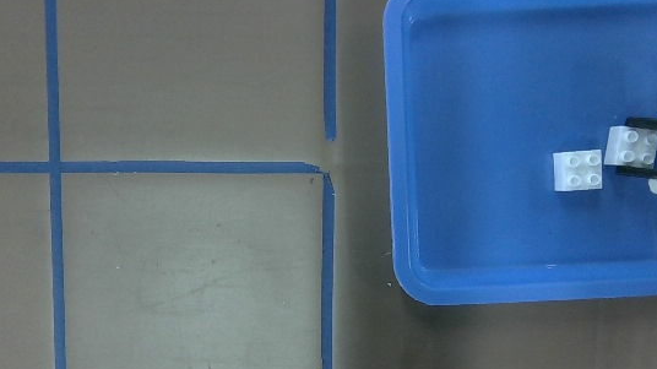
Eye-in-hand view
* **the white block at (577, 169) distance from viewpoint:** 18.4 in
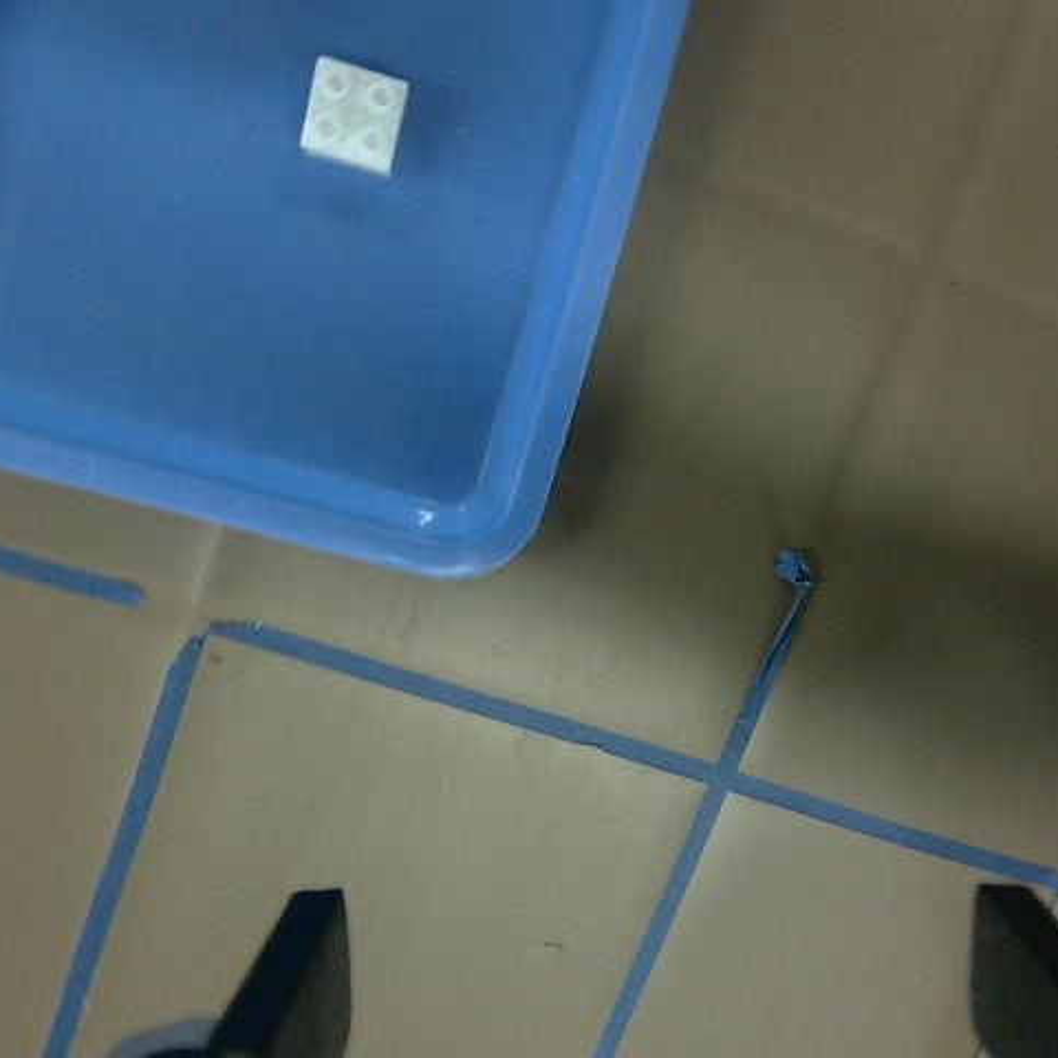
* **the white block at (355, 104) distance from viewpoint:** 14.7 in
